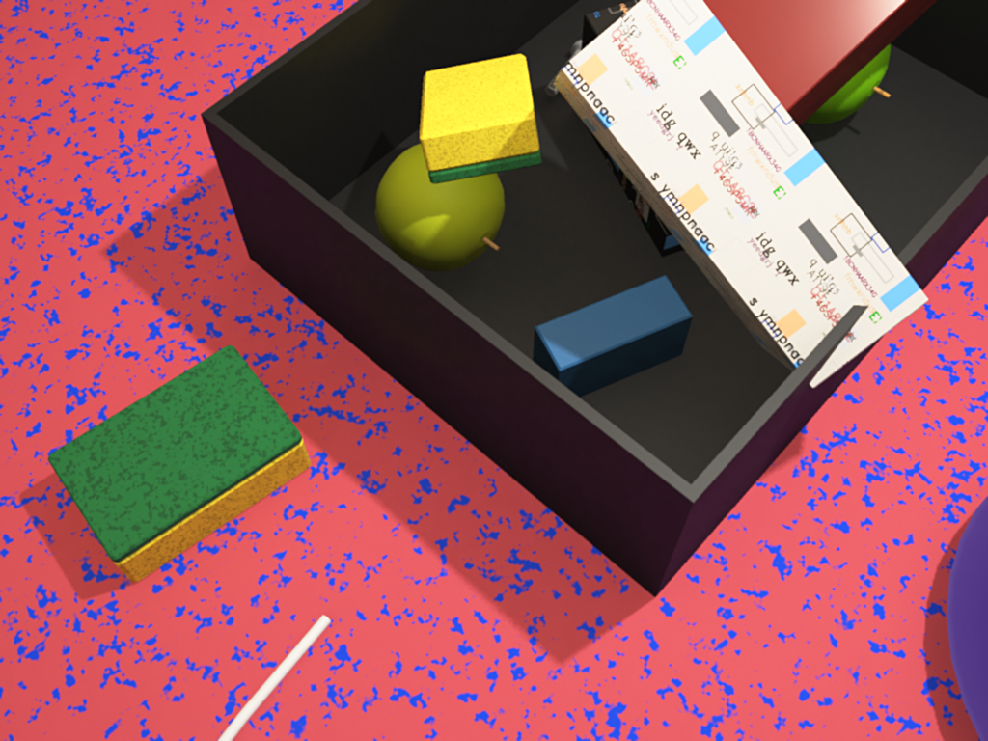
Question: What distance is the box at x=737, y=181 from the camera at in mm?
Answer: roughly 464 millimeters

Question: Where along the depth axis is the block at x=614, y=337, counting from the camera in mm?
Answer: roughly 555 millimeters

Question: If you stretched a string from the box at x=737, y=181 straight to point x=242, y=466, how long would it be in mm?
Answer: roughly 267 millimeters

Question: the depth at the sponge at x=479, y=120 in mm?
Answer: roughly 530 millimeters

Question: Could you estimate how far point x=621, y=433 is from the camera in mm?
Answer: roughly 443 millimeters

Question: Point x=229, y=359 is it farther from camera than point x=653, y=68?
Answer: yes

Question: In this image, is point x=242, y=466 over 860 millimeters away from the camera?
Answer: no

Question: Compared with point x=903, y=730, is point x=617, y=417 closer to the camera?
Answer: no

